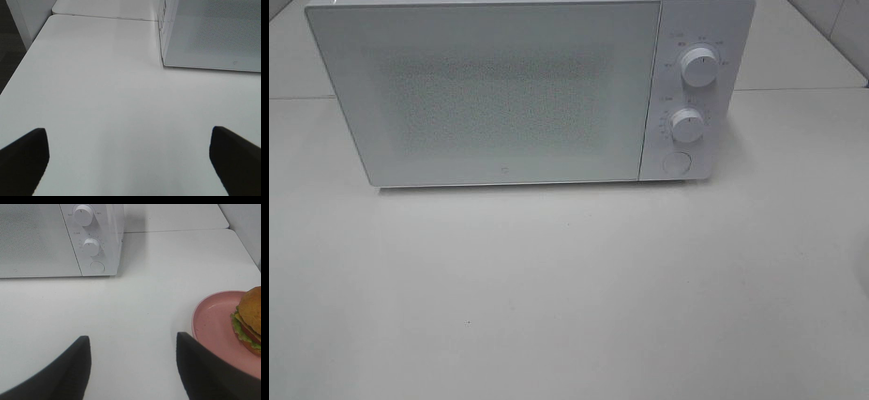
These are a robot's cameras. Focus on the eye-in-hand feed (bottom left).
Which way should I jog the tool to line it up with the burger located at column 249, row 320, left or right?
right
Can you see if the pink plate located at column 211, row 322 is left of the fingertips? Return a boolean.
false
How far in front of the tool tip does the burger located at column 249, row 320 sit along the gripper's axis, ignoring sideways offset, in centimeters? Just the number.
19.8
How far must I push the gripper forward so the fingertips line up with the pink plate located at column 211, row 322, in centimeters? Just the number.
26.5
